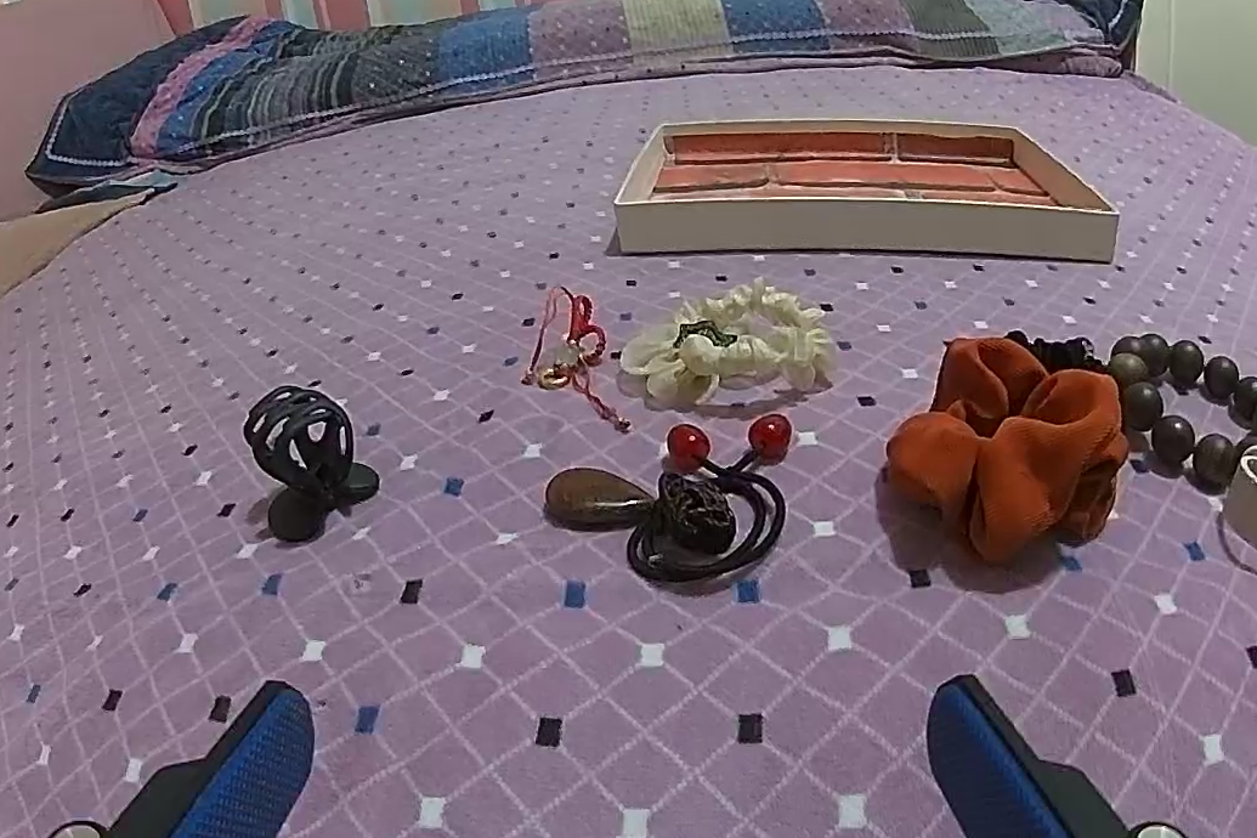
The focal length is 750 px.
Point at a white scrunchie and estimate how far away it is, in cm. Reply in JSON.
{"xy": [781, 337], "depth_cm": 29.5}
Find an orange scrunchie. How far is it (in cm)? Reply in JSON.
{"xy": [1017, 452], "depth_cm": 19.4}
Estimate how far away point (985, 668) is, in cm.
18.3
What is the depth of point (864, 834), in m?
0.159
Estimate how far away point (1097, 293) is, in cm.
36.4
